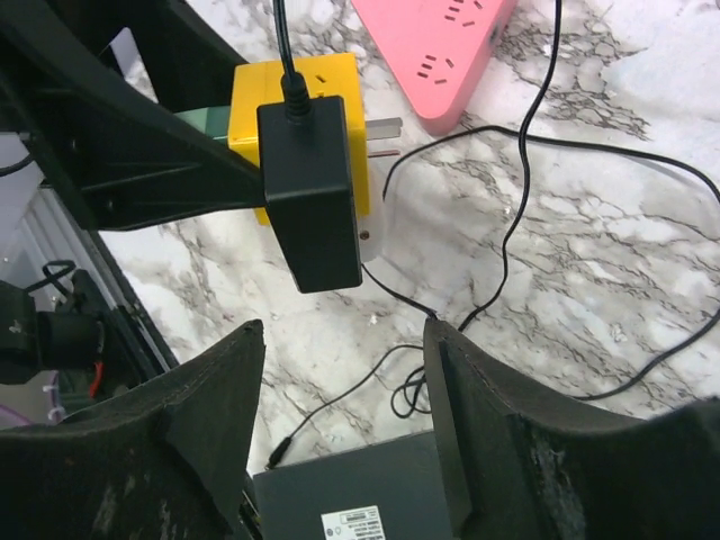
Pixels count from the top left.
With y pointing up, when moving the mouse from the black adapter plug to the pink power strip, is the vertical offset negative or positive?
=> positive
If a robot told to pick up whichever of the pink power strip or the black adapter plug is on the left grabbed the wrong one, which did it grab?
=> the pink power strip
If the pink power strip stays put and the black adapter plug is nudged so they touch, which way is the black adapter plug nudged, right or left, as the camera sees it?
=> right
To focus on the pink power strip instead of the black adapter plug, should a photographer set the lens nearer or farther?
=> farther
If the black adapter plug and the pink power strip were slid sideways until both sat on one line of sight from the camera, which would be hidden behind the other, the black adapter plug or the pink power strip?
=> the pink power strip
